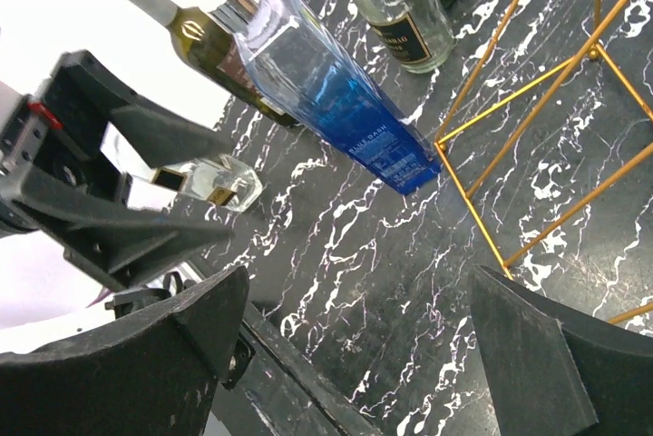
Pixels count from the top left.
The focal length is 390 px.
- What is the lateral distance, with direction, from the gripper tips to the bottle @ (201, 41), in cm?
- 17.6 cm left
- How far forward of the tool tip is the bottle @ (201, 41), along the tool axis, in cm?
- approximately 37.8 cm
